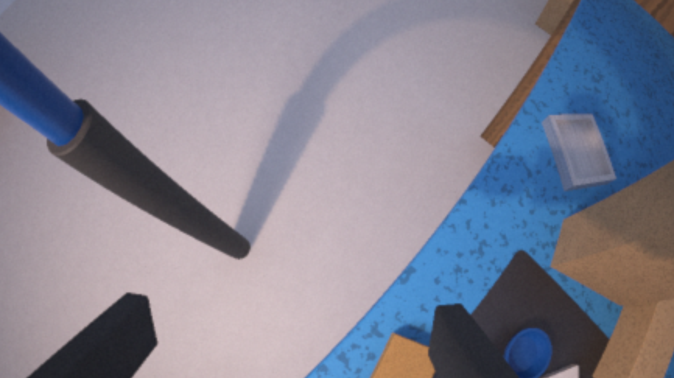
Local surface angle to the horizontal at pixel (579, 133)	1 degree
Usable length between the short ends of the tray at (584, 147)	7.9 cm
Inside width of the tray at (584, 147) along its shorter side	6.8 cm
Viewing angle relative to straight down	19 degrees
